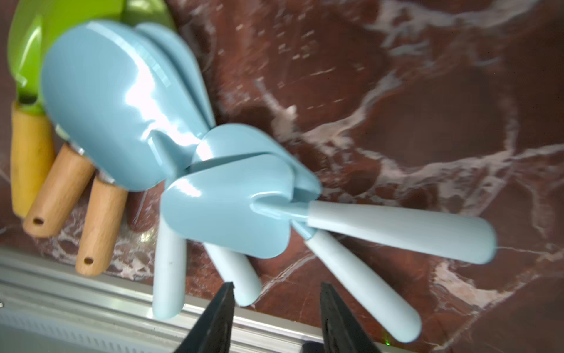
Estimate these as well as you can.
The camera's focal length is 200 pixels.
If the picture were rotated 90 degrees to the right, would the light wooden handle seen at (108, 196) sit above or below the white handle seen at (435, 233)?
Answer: Above
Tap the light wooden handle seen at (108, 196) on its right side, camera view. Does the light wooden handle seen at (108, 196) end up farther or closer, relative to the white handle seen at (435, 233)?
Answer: Farther
